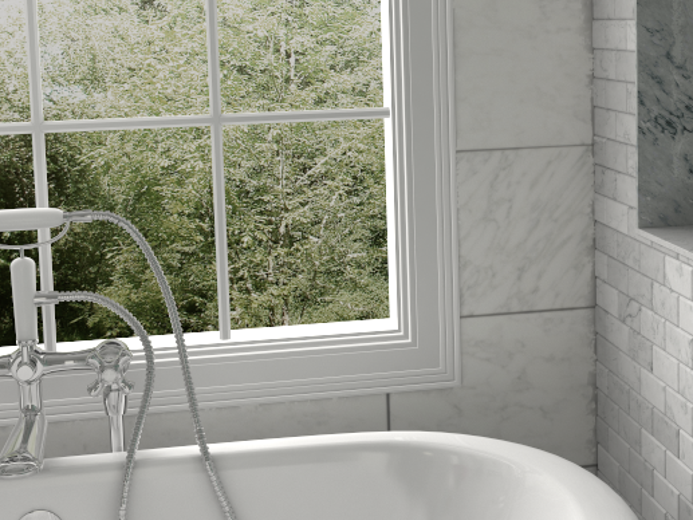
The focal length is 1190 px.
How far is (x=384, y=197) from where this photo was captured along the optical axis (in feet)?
25.9

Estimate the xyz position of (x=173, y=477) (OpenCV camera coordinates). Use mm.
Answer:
(-342, 430, 2443)

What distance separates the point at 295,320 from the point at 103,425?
5291mm

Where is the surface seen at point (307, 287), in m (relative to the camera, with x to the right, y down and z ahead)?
(-0.25, 0.18, 7.95)

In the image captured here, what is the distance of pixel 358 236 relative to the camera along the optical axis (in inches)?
312

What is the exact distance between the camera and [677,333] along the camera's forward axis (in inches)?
91.8

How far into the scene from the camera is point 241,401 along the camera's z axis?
8.94 feet

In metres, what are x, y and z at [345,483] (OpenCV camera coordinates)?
(0.00, 0.45, 2.48)

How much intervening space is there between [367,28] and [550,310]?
16.9ft

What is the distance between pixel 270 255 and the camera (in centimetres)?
788

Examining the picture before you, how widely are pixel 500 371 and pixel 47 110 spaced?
534 cm

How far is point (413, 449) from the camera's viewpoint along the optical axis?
2.47 metres

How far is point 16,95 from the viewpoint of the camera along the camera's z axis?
7.45 metres

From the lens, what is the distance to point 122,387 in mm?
2406

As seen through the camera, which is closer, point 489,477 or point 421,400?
point 489,477

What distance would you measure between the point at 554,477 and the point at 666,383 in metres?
0.34

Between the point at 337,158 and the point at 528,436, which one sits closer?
the point at 528,436

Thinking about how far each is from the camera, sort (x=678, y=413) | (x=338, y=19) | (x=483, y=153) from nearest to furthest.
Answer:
(x=678, y=413) < (x=483, y=153) < (x=338, y=19)

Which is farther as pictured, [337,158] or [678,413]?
[337,158]

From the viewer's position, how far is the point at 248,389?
8.92ft

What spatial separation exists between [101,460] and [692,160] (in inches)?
53.5

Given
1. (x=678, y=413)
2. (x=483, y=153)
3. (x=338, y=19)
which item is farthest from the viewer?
(x=338, y=19)

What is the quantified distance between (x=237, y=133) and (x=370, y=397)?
510 centimetres
